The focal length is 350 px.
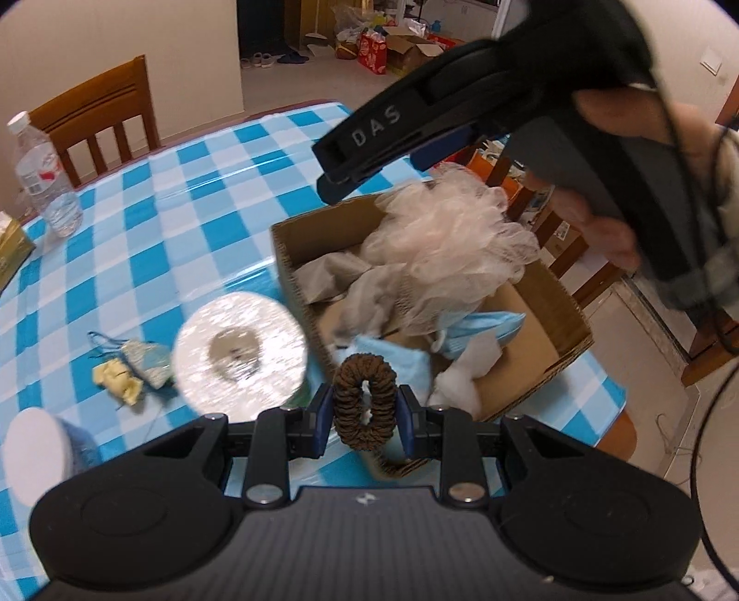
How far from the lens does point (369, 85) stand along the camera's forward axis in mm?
2420

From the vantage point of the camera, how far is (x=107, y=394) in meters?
0.289

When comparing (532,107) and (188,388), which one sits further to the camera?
(188,388)

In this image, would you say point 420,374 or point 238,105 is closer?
point 420,374

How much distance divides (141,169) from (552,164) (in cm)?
62.5

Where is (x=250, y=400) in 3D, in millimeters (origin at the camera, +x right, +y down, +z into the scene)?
(-77, 59, 216)

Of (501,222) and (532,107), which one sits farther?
(501,222)

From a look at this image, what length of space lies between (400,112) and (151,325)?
1.168ft

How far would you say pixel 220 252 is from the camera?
15.79 inches

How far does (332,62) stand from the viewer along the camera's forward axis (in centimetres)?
271.2

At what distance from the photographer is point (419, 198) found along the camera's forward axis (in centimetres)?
31.8

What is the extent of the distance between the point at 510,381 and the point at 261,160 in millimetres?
482

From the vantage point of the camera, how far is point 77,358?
30.1 cm

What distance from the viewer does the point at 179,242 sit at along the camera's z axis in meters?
0.402

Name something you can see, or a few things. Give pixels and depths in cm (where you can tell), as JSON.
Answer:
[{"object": "open cardboard box", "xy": [287, 252]}, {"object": "pale mesh bath pouf", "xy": [455, 231]}, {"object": "brown scrunchie", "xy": [345, 398], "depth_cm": 14.5}, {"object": "toilet roll", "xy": [240, 352], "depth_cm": 23.1}]

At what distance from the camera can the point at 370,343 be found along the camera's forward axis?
0.293m

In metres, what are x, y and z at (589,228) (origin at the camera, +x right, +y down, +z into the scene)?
(0.097, -0.036, 0.124)

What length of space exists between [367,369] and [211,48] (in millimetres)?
2167
